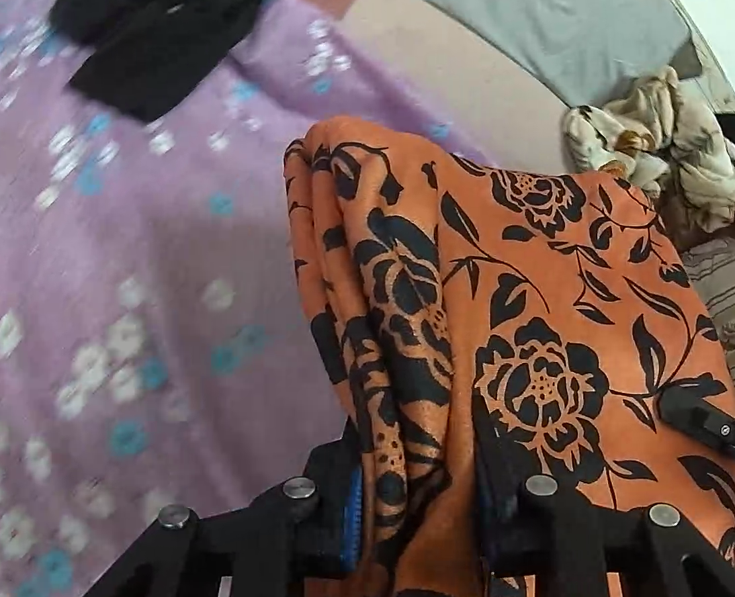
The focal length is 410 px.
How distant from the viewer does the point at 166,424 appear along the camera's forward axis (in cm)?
22.4

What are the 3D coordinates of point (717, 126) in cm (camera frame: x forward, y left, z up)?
(58.3, -73.0, 37.6)

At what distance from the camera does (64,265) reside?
0.770 ft

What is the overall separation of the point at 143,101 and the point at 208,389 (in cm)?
30.6

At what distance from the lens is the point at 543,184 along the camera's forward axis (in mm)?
230

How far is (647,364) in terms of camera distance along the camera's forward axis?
166mm

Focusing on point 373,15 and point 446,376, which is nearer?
point 446,376

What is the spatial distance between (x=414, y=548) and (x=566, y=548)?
3.9cm

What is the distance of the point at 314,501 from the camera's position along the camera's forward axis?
78mm

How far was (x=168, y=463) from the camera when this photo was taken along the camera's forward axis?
0.211m

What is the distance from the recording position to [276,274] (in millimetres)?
340

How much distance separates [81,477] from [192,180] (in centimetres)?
26.7

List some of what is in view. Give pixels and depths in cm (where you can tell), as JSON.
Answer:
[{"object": "orange floral cloth", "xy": [523, 325]}, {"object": "crumpled cream cloth", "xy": [664, 144], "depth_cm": 65.6}, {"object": "lilac flowered bedsheet", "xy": [79, 278], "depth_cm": 23.7}, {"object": "black garment", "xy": [160, 23], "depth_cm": 34.3}]

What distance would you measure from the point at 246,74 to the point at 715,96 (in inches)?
46.76

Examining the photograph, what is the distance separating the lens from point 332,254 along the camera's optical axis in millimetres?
135

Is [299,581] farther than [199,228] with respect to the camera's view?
No

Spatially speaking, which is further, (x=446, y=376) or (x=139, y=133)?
(x=139, y=133)

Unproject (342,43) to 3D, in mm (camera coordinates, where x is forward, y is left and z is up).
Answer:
(474, 41, 337)
